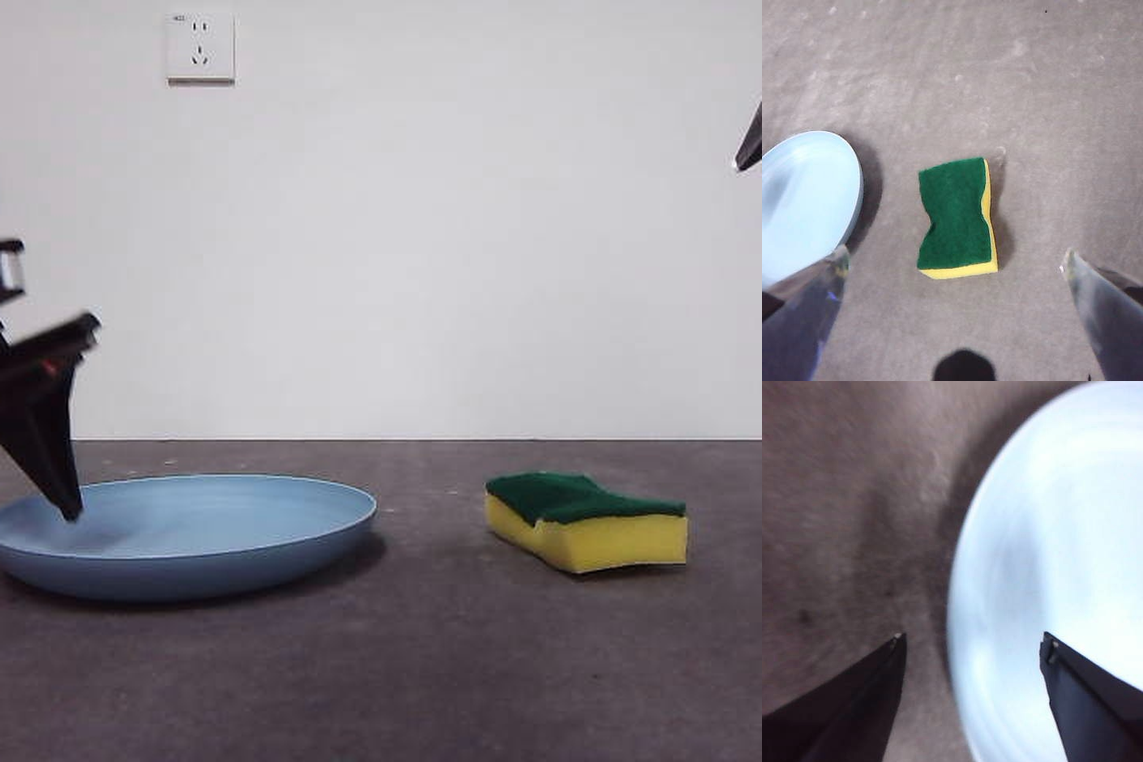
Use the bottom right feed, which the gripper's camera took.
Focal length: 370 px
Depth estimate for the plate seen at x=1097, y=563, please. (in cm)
16.5 cm or so.

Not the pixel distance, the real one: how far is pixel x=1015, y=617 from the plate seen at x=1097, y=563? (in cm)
About 4.8 cm.

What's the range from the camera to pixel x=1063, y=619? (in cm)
Close to 15.9 cm.

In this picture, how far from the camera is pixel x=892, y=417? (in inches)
5.8 in or so.

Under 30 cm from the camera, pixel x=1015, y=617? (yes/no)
Yes

